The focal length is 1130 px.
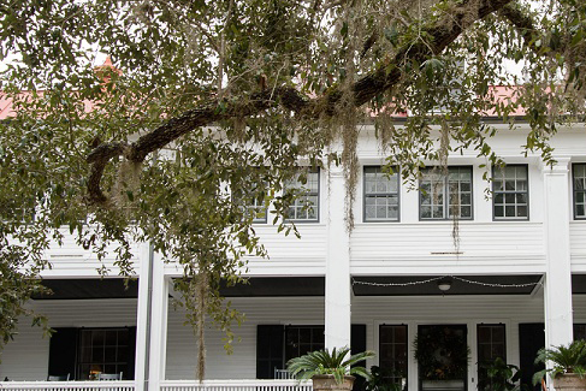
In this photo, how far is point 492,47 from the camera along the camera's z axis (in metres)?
10.8

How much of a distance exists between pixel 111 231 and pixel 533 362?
1311 centimetres

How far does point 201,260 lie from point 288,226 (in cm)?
90

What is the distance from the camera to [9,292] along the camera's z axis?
1081 centimetres

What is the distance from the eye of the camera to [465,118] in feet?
33.0

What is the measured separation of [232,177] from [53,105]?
1700 mm

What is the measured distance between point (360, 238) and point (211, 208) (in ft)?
36.1

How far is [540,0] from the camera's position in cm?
1086

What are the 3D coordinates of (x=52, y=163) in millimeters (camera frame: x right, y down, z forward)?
(-2168, -298, 10373)

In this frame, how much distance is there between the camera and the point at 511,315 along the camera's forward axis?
23284 millimetres

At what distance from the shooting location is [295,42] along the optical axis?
30.6ft

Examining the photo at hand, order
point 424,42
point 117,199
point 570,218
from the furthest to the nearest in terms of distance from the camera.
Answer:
point 570,218 > point 117,199 > point 424,42

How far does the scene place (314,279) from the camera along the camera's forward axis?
23079 millimetres

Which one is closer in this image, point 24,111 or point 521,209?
point 24,111

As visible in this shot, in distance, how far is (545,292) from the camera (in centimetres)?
2071

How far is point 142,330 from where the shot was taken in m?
20.9

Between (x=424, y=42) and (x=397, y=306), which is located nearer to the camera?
(x=424, y=42)

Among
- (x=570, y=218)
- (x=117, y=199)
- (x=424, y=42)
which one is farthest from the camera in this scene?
(x=570, y=218)

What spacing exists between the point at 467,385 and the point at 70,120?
14616mm

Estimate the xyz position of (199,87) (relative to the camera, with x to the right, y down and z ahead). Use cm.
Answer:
(-81, -94, 985)

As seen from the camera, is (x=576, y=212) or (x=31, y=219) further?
(x=576, y=212)

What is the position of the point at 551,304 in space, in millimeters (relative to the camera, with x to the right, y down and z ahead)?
(4677, 1978, 20280)

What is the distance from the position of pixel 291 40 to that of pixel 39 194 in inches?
110
